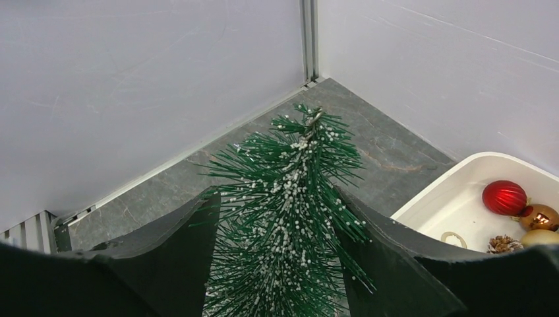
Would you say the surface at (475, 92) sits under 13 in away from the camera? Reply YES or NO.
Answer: NO.
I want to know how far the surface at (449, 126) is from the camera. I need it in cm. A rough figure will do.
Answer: 53 cm.
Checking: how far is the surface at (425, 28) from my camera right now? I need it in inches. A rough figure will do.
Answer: 19 in.
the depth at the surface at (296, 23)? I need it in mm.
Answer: 686 mm.
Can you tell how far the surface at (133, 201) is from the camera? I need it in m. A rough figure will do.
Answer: 0.59 m.
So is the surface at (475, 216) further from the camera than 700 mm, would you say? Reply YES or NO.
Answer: NO.
